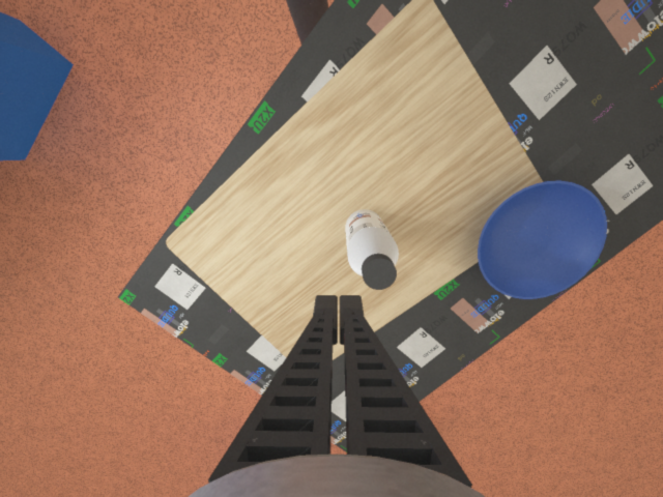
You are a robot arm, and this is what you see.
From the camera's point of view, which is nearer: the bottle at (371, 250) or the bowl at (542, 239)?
bottle
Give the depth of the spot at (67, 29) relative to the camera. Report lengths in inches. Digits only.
42.1
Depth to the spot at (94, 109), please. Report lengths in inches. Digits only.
45.6
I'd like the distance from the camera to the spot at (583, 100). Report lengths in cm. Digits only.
34.2
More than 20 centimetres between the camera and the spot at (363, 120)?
yes
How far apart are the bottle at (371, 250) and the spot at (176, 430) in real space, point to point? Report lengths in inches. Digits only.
82.0
